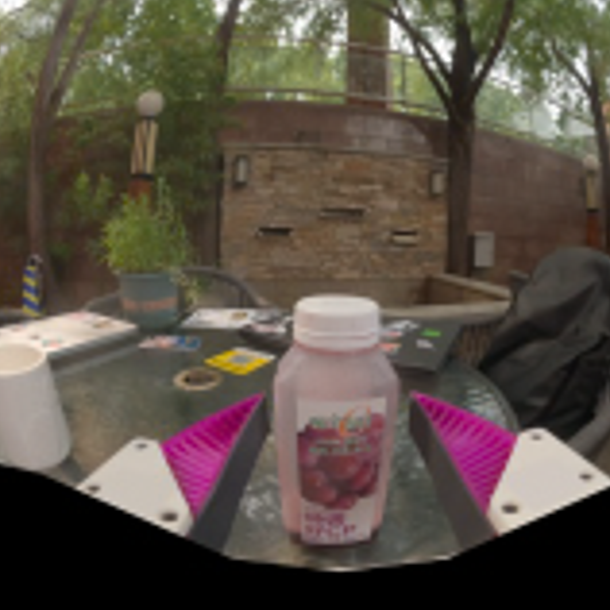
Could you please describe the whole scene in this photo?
The photo shows an outdoor patio with a glass-topped table holding a few items, including a plastic bottle, a white cup, a potted plant and some flat papers or cards. A gripper with magenta ribbed fingers reaches in from the bottom of the view. Behind the table are a stone-faced wall, trees and a dark covered shape on the right.
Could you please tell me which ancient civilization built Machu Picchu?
The Inca
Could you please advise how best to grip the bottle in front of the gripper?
Gently, by the sides of its body
what depth is the point @ (x=557, y=337) at
(in centimetres) Use a full sentence.
Measured from the camera, the point @ (x=557, y=337) is 43.6 cm away.
